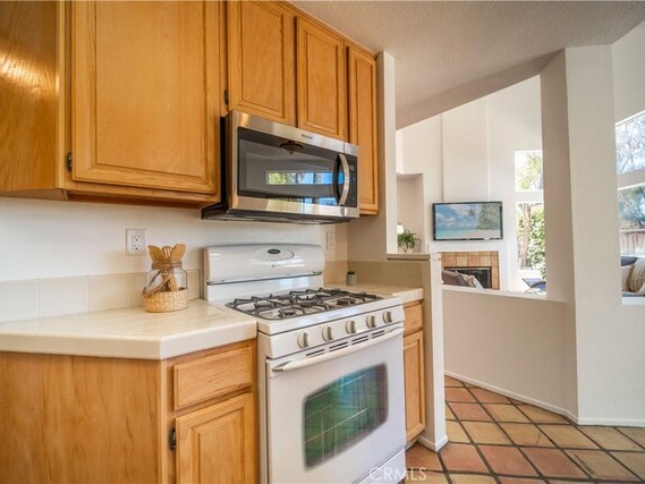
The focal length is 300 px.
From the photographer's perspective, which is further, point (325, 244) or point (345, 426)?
point (325, 244)

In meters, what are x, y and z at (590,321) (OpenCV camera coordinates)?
(1.70, 0.50, 1.98)

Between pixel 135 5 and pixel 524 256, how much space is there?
7036 millimetres

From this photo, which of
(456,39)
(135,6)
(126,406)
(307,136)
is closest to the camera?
(126,406)

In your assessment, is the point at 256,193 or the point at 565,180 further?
the point at 565,180

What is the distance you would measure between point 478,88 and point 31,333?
3084mm

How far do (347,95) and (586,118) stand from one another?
160 cm

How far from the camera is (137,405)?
0.87 metres

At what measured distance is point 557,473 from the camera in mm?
1555

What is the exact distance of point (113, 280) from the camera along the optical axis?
1251mm

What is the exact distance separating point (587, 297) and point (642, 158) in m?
3.42

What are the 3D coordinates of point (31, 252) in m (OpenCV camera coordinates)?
(-1.07, 0.04, 1.09)

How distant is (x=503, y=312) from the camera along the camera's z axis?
2.36 metres

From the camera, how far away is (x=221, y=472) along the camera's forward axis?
3.21ft

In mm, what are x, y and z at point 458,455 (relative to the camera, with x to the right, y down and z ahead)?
(748, 1175, 1698)

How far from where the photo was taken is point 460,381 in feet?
8.54

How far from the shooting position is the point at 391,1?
5.08 feet

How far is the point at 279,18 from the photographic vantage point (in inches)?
59.0

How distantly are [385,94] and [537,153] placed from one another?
5681 millimetres

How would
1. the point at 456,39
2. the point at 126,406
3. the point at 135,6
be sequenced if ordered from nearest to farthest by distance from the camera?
1. the point at 126,406
2. the point at 135,6
3. the point at 456,39

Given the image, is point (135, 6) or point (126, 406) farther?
point (135, 6)

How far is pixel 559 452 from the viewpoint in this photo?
5.59 feet

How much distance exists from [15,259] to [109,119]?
2.00ft
